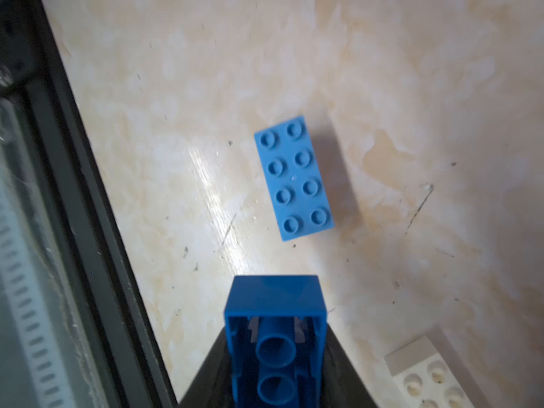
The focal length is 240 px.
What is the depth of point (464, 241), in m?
0.156
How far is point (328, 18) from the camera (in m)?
0.170
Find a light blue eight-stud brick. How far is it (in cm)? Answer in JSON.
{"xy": [294, 177], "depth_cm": 13.6}
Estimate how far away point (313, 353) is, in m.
0.086
